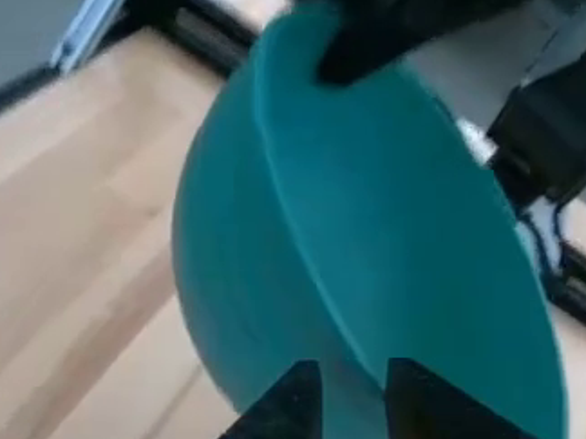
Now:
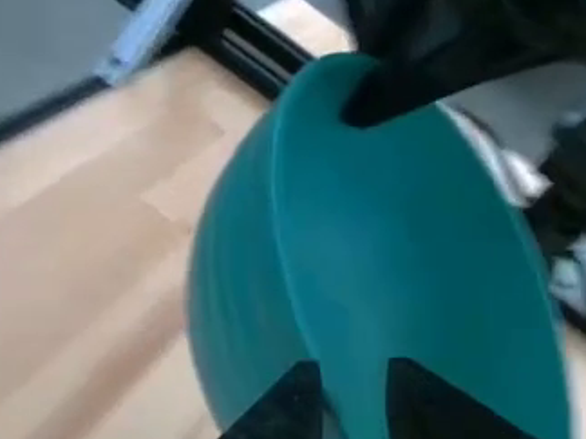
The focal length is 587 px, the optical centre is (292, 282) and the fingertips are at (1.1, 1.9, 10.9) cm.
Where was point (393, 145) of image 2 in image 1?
[366, 107]
